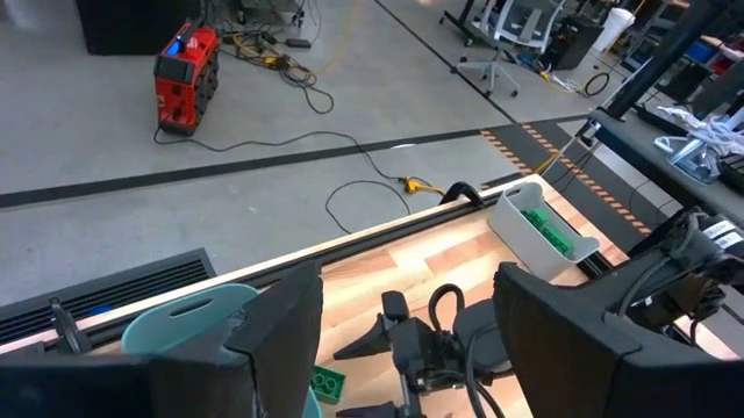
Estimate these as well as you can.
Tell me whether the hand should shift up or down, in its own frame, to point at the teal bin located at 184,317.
down
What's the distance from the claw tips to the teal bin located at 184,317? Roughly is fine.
approx 0.41 m
